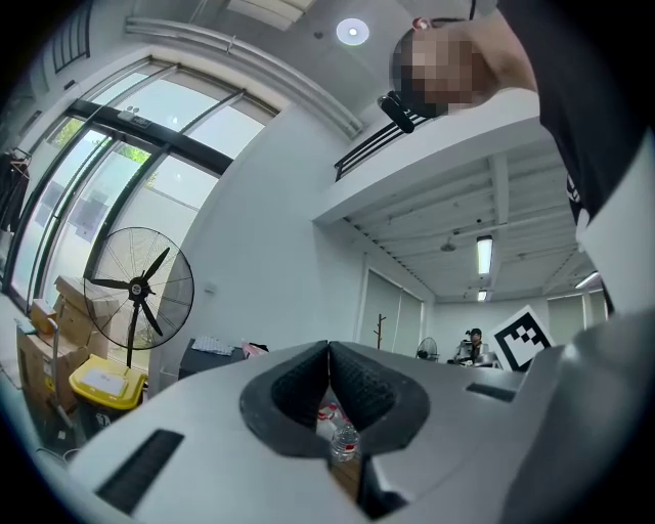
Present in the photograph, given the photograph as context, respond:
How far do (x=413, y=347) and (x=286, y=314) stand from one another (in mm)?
4794

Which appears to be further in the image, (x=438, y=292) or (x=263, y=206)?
(x=438, y=292)

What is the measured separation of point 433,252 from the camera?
2.894m

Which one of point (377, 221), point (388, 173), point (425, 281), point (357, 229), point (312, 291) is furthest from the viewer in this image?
point (425, 281)

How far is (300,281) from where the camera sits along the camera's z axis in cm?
200.4

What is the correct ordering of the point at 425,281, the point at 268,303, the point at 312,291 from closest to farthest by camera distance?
the point at 268,303 < the point at 312,291 < the point at 425,281

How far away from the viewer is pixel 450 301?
5081 millimetres

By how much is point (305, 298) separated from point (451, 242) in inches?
88.18

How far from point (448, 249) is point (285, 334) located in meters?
2.552

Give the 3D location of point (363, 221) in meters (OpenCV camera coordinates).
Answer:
(0.617, -0.700, 2.585)

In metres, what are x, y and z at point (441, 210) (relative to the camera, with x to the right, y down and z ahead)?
(1.613, -0.736, 1.850)

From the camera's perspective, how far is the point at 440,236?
237.5 centimetres

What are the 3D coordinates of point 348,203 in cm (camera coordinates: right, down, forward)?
(23.8, -69.1, 173.4)

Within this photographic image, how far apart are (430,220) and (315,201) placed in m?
1.829

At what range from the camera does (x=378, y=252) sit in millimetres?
3244

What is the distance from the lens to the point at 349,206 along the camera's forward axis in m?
1.780

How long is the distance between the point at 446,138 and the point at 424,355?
14.707 feet

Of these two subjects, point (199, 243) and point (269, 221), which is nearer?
point (199, 243)

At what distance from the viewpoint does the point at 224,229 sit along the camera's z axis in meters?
1.474

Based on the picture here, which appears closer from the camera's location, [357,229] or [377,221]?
[377,221]

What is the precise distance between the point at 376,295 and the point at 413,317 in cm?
240.8

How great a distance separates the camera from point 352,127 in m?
2.922

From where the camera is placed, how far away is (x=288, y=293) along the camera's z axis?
186.9 cm
